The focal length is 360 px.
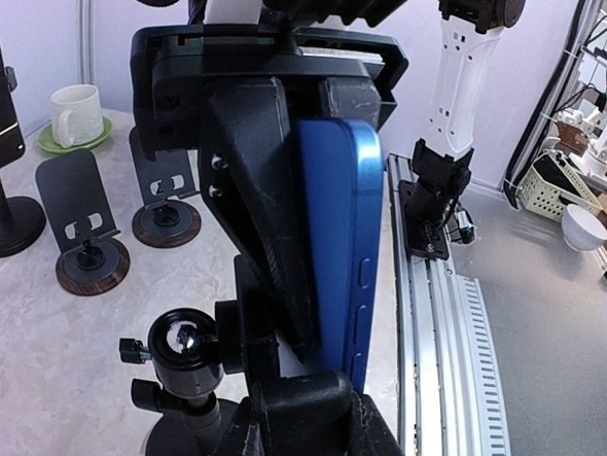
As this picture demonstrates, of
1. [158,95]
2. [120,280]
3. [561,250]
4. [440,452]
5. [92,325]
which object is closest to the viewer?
[158,95]

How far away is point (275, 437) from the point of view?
2.90 inches

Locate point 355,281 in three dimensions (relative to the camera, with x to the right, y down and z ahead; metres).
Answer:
(0.012, 0.012, 0.081)

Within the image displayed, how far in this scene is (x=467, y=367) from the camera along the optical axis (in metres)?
0.374

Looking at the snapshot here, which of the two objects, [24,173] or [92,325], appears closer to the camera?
[92,325]

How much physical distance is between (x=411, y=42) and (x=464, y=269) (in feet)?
1.408

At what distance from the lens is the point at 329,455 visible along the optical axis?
81 millimetres

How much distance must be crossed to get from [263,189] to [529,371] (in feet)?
1.504

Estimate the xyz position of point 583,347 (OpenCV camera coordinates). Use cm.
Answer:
(43.5, 18.4, 42.6)

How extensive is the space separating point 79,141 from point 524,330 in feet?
2.539

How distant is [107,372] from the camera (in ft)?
0.953

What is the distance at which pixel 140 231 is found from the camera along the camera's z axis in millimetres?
435

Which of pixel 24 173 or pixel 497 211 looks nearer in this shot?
pixel 24 173

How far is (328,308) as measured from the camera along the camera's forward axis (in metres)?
0.091

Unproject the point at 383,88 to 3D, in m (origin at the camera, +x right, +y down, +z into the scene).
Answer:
(0.032, -0.056, 0.135)

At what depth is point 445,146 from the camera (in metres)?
0.470

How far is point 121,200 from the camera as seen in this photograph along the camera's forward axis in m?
0.477

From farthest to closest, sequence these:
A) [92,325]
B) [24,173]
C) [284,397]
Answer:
[24,173] → [92,325] → [284,397]

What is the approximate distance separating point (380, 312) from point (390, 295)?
1.31 inches

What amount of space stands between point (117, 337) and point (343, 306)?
1.053 feet

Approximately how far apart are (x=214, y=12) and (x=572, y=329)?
2.028 ft

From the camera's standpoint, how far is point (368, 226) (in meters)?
0.077

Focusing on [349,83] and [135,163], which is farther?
[135,163]
